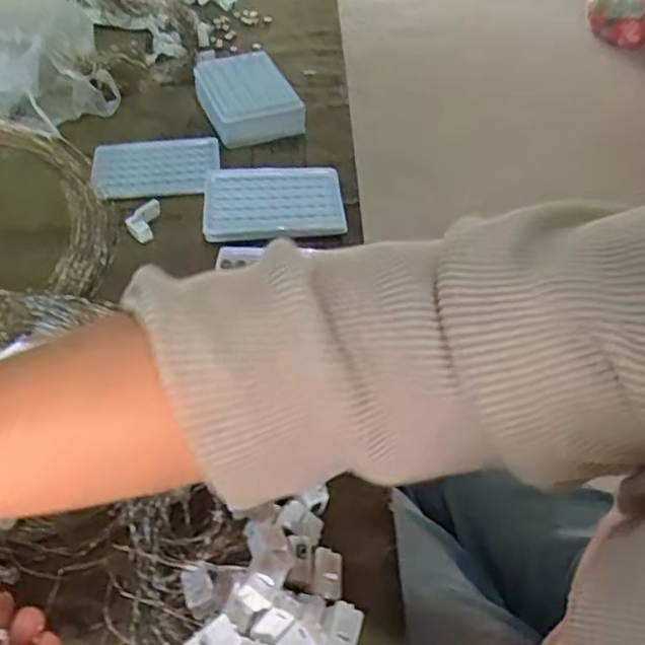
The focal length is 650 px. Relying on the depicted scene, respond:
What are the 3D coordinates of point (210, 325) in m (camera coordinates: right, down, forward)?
(-0.044, 0.001, 0.253)

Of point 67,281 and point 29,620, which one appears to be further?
point 67,281

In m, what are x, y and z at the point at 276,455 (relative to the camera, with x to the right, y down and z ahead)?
(-0.019, 0.054, 0.264)

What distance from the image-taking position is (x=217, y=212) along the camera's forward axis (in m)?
0.613

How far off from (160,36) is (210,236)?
0.442m

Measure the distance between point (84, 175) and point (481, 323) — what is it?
423 mm

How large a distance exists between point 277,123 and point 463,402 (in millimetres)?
554

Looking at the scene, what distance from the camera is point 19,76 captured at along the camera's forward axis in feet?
2.491

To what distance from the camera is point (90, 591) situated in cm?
37.7

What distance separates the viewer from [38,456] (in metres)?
0.257

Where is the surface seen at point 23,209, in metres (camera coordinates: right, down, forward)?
(-0.292, -0.110, 0.637)

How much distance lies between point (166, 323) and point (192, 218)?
0.389 m

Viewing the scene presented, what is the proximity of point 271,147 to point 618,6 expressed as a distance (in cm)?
217.5

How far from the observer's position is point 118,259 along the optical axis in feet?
1.979

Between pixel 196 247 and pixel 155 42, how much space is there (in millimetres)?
447

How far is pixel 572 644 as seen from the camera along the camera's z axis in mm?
275

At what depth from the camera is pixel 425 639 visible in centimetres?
52.8

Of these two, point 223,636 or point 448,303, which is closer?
point 448,303

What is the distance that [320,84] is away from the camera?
830mm

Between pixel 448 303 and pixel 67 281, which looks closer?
pixel 448 303

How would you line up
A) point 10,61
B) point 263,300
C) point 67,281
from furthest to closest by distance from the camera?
1. point 10,61
2. point 67,281
3. point 263,300

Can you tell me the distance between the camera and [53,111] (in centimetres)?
77.3

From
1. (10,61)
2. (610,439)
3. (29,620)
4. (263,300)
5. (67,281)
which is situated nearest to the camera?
(610,439)
